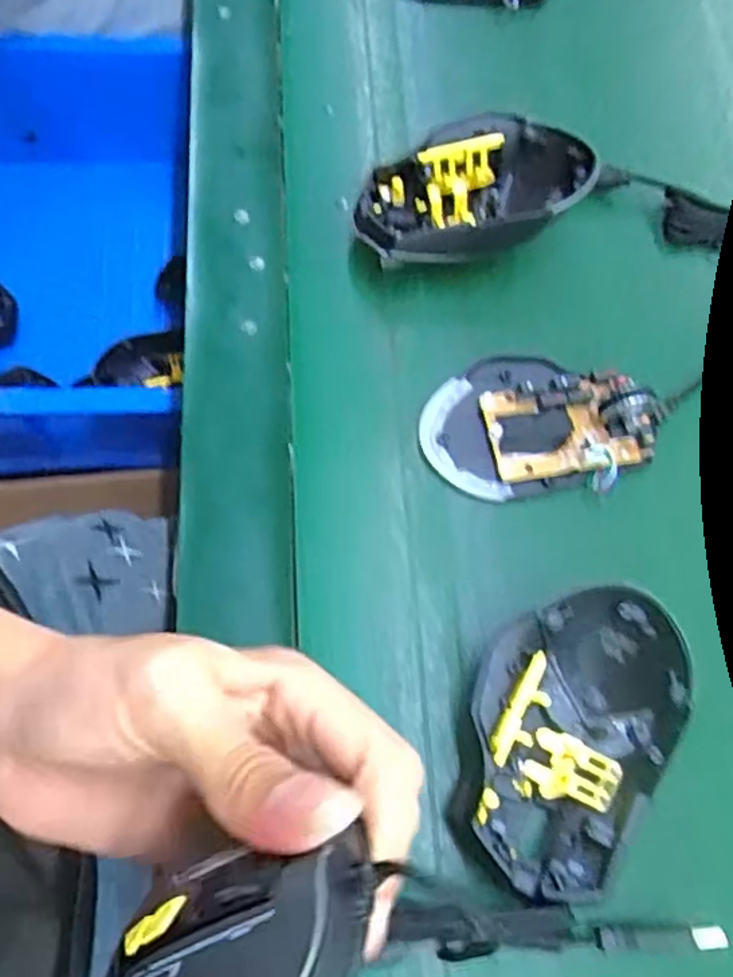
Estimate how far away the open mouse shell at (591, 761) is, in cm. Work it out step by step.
Endpoints: (651, 596), (507, 883)
Actual span: about 12.6 cm
Span in the image = sqrt((651 - 507)^2 + (883 - 596)^2) = 321 px
Focal length: about 760 px
Distance from the camera = focal length * actual span / span in the image = 760 * 12.6 / 321 = 29.8 cm
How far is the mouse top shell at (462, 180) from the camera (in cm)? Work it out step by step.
Endpoints: (356, 235), (588, 145)
Actual span: about 12.9 cm
Span in the image = sqrt((588 - 356)^2 + (235 - 145)^2) = 249 px
Distance from the camera = focal length * actual span / span in the image = 760 * 12.9 / 249 = 39.4 cm
